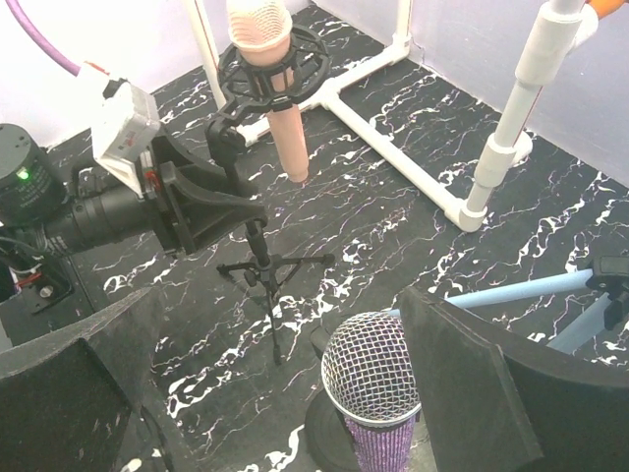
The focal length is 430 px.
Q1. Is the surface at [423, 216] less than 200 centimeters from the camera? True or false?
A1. true

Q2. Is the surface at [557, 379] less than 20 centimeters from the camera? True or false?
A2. true

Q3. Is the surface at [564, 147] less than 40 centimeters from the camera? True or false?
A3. false

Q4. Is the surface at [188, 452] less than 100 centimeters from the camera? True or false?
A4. true

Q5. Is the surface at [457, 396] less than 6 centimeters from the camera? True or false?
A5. false

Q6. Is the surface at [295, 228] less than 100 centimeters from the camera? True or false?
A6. true

